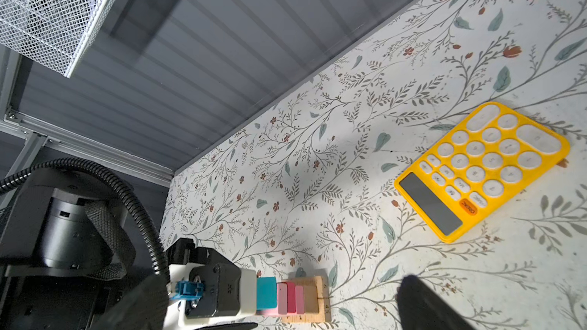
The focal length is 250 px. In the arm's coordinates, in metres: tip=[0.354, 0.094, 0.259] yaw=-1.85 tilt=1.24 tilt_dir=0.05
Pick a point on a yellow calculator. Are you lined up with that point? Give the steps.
Yellow calculator: at (499, 150)
Where the gripper would land if it went straight down: (459, 320)
Error right in the image ≈ 0.091 m
Error up in the image ≈ 0.131 m
Image right, in the arm's axes = (cos(yaw), sin(yaw)) = (cos(-1.85), sin(-1.85)) = (-0.276, -0.961)
Image up, in the arm's axes = (-sin(yaw), cos(yaw)) = (0.961, -0.276)
Move = error right * image right + error up * image up = 0.091 * (-0.276, -0.961) + 0.131 * (0.961, -0.276) = (0.101, -0.124) m
New position = tip + move = (0.354, 0.094) + (0.101, -0.124) = (0.455, -0.030) m
Distance to move = sqrt(0.101^2 + (-0.124)^2) = 0.160 m
Lined up (within 0.02 m)? 0.160 >= 0.02, so no
